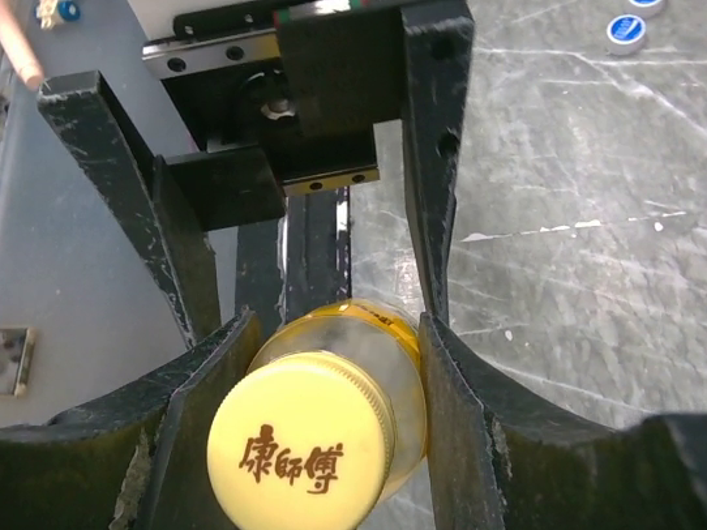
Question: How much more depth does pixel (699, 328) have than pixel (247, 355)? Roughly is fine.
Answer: 24 cm

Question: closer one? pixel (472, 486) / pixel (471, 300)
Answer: Pixel (472, 486)

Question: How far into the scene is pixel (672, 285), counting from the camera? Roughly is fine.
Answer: 38 cm

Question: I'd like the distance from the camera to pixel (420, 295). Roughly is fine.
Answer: 44 cm

